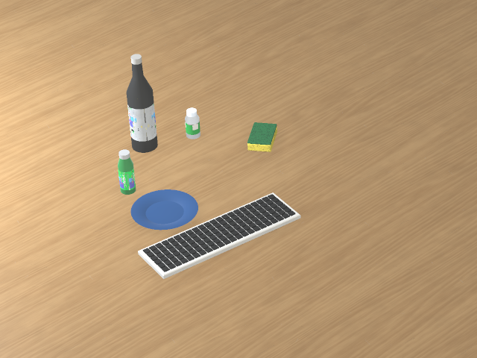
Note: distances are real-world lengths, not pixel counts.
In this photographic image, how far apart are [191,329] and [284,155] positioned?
781 mm

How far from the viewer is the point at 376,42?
184.88 inches

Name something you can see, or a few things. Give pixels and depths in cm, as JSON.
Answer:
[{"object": "plate", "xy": [164, 209], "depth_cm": 400.4}]

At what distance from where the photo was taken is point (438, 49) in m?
4.644

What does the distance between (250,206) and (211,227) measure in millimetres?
138

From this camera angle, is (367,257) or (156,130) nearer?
(367,257)

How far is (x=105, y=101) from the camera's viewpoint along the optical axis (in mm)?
4480

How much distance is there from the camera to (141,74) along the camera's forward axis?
13.517 ft

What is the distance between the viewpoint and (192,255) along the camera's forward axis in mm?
3817

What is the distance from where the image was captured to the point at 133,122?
419.3cm

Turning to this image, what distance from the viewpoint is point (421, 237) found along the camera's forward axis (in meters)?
3.860

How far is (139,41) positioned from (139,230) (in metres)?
1.019

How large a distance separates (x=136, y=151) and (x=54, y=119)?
321 millimetres

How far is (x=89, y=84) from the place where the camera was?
456.6 cm

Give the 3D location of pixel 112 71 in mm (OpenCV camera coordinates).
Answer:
(-398, -339, 4622)

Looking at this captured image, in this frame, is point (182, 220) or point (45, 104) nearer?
point (182, 220)

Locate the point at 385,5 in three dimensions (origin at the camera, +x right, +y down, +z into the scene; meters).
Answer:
(0.494, -0.581, 4.894)
